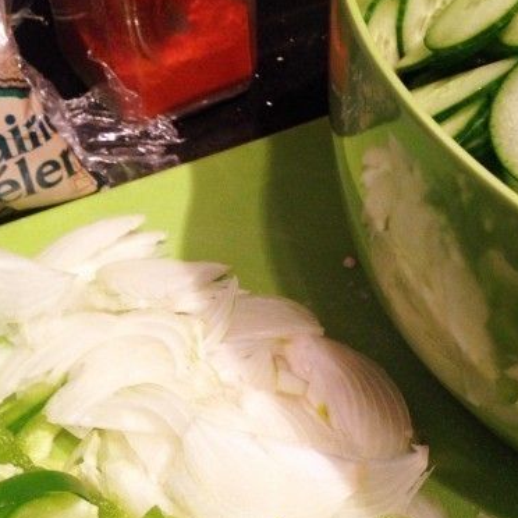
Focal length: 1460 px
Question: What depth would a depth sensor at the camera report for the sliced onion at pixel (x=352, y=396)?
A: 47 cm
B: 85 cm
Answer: A

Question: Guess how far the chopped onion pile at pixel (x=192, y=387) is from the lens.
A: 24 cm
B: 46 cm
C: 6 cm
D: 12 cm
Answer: B

